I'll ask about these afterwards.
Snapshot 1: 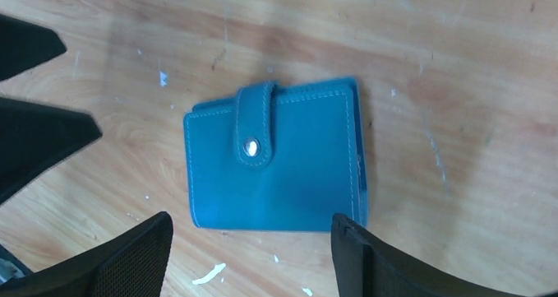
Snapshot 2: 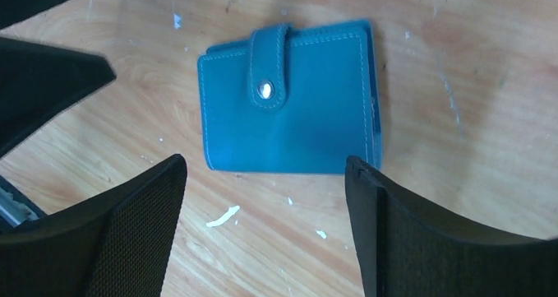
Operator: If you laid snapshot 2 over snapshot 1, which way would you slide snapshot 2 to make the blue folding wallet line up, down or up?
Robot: down
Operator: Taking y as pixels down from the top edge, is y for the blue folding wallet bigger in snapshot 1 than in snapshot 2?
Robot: yes
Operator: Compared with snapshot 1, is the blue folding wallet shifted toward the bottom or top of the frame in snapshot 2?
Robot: top
